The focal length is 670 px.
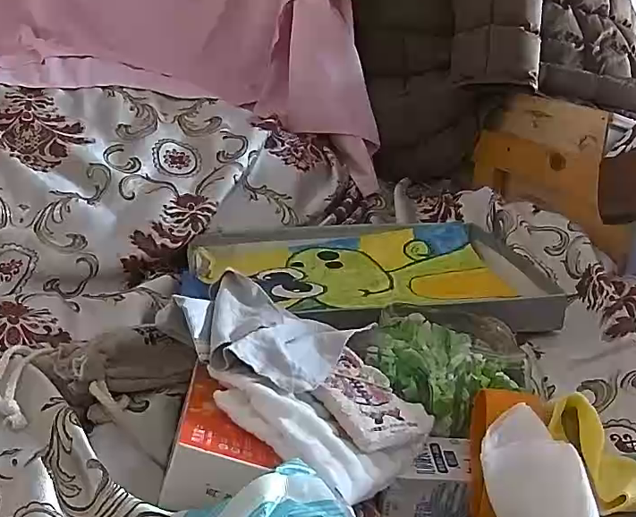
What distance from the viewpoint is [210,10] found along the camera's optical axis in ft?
3.979

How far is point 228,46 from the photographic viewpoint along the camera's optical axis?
121.5 cm

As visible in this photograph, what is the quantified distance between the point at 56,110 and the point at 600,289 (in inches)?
27.71

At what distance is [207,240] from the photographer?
77.4 cm

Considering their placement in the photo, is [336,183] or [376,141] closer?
[336,183]

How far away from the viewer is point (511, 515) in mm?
344

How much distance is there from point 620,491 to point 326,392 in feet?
0.611

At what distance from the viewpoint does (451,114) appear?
102.7 centimetres

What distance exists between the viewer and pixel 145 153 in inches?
33.31

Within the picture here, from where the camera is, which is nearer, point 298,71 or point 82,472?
point 82,472

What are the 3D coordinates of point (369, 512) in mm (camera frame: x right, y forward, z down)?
(32, 355, 139)

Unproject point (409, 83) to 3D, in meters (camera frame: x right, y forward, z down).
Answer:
(0.152, 1.050, -0.284)

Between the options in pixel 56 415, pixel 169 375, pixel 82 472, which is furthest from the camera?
pixel 169 375

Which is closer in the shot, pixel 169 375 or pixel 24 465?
pixel 24 465

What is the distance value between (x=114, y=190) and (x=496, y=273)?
458mm

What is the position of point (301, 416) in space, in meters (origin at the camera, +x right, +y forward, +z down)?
(-0.009, 0.364, 0.087)

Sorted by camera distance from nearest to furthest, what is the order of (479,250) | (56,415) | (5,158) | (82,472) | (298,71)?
1. (82,472)
2. (56,415)
3. (5,158)
4. (479,250)
5. (298,71)

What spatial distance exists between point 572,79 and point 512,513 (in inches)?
32.88

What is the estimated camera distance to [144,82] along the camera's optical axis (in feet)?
3.181

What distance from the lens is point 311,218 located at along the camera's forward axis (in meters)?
0.886

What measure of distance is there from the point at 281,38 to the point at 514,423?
2.875 ft

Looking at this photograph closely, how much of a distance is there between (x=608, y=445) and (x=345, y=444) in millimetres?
172

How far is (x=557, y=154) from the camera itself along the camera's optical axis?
2.951ft
